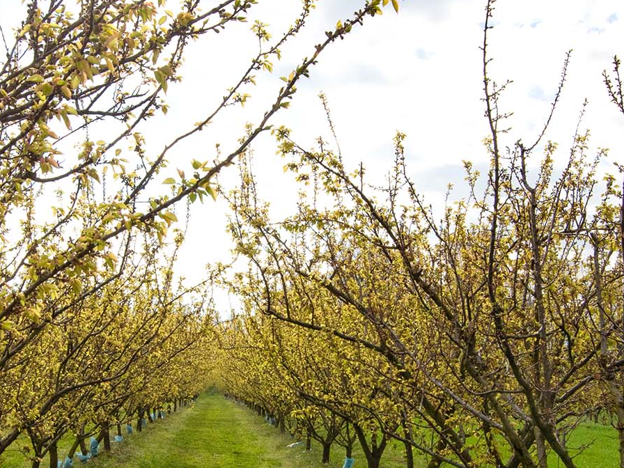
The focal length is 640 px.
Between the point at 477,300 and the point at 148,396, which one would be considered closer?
the point at 477,300

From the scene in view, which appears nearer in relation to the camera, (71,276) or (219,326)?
(71,276)

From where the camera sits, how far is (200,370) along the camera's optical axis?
3908cm

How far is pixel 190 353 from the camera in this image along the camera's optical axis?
95.8ft

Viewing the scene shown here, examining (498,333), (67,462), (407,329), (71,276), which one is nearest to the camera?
(71,276)

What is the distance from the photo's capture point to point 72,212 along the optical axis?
566 centimetres

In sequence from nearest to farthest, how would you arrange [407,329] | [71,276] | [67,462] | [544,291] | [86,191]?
[71,276]
[86,191]
[544,291]
[407,329]
[67,462]

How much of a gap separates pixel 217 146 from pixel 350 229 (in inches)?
83.2

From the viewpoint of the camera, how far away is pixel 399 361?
6.58m

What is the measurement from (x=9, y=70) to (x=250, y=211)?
3547 mm

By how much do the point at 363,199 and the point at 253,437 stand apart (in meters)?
26.4

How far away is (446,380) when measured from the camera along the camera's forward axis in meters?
8.57

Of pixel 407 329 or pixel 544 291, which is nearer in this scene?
pixel 544 291

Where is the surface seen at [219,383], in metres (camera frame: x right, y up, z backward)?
(-10.08, -16.20, -66.34)

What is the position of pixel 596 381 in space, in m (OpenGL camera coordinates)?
(2.97, -1.59, -6.82)

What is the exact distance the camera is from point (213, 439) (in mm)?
28216

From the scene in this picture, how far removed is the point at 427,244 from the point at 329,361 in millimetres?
5324

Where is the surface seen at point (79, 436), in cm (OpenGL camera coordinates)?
(-611, -531, -1568)

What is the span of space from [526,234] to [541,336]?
4.58 feet

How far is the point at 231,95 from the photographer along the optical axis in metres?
3.70

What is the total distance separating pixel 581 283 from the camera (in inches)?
283

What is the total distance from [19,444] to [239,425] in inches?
864

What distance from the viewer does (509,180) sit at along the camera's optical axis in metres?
5.45
